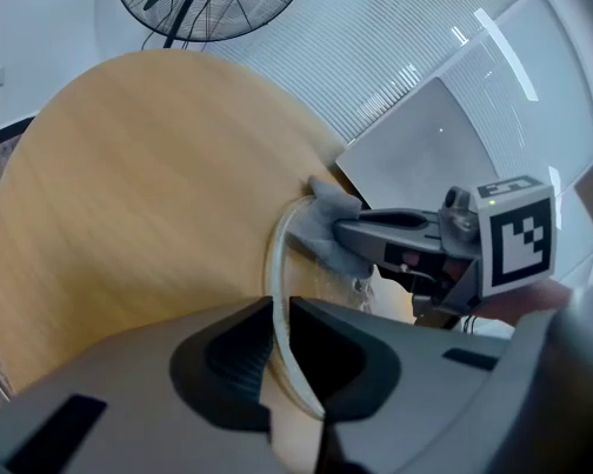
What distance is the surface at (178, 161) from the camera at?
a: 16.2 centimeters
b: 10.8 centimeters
b
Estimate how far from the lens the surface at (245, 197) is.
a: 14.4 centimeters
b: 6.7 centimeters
a
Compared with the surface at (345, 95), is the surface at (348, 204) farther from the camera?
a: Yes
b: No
b
